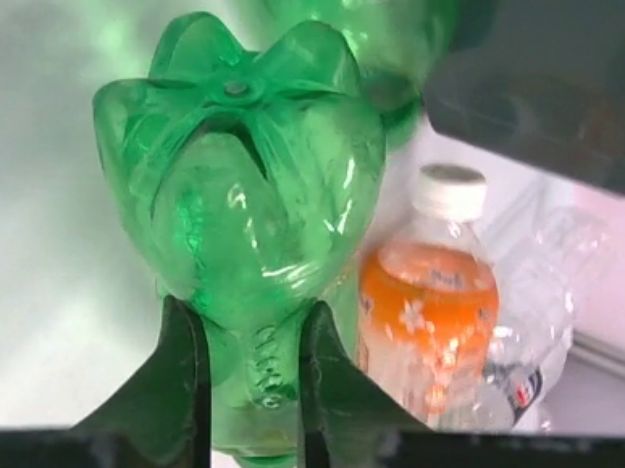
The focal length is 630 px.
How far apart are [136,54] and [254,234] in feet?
0.274

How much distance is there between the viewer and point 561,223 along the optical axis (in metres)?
0.484

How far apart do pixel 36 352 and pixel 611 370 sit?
0.838 m

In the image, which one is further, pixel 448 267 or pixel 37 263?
pixel 448 267

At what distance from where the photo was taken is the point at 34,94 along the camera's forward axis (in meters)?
0.149

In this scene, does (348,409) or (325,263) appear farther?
(325,263)

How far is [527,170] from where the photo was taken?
0.463 metres

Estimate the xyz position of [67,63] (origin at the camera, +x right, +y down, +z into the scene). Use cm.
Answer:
(-6.1, -4.2, 15.3)

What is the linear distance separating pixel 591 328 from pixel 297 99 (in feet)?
2.708

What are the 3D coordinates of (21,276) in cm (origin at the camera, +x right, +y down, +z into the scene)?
(-7.7, 1.1, 16.1)

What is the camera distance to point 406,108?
23.6 centimetres

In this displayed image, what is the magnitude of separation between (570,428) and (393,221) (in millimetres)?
654

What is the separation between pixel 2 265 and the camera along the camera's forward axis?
0.510 ft

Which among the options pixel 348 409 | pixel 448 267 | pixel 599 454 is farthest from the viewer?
pixel 448 267

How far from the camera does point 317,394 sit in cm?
9.0

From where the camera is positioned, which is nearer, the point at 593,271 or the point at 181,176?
the point at 181,176

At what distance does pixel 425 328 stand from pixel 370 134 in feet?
0.551

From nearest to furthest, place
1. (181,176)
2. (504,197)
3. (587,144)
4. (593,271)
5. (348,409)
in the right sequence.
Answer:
(348,409), (181,176), (587,144), (504,197), (593,271)

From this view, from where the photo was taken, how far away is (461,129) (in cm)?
28.3

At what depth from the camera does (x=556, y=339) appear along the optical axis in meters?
0.428

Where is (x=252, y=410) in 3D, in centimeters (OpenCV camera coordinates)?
(-1.3, 3.8, 13.5)

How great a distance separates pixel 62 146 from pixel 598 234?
43.6 centimetres

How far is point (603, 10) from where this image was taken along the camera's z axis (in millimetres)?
186
